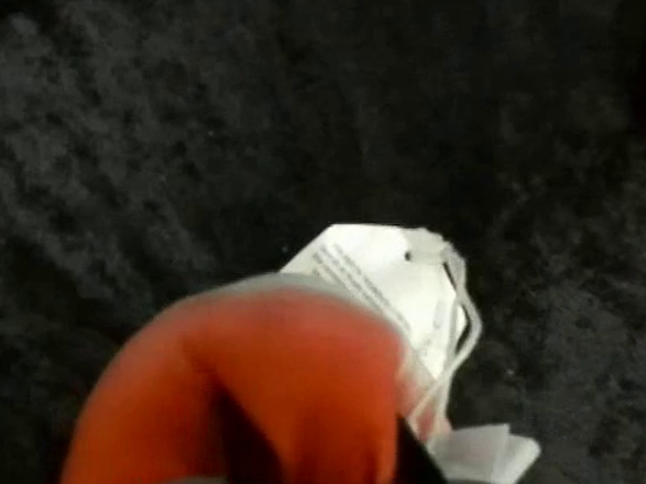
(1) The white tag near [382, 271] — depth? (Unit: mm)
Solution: 207 millimetres
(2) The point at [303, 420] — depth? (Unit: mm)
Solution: 150 millimetres
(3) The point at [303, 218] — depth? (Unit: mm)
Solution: 205 millimetres
